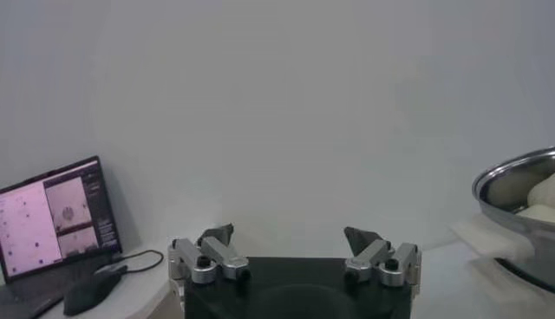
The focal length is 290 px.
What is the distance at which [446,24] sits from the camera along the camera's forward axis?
59.3cm

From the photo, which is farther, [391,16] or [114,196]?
[114,196]

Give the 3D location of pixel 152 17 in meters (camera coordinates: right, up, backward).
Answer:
(-0.302, 0.340, -0.674)

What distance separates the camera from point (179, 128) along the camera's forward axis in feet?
2.295

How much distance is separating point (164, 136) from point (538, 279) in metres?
0.713

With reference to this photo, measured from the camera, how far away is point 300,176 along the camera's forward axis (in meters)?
0.678

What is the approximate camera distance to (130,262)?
624 mm

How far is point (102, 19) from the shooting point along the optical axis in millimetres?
689

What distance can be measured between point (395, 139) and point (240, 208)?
397mm

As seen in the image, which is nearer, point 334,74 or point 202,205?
point 334,74

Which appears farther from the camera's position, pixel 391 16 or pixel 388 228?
pixel 388 228

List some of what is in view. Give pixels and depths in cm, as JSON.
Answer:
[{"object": "mouse", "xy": [87, 294], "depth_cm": 45.8}, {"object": "laptop", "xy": [55, 217], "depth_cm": 72.9}]

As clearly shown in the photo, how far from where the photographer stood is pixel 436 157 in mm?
634

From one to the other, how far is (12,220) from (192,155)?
1.723 ft

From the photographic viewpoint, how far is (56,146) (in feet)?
2.452

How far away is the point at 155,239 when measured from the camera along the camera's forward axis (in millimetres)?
741

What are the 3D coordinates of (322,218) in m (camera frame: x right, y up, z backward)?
(0.104, -0.139, -0.684)

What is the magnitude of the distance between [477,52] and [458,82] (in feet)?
0.227
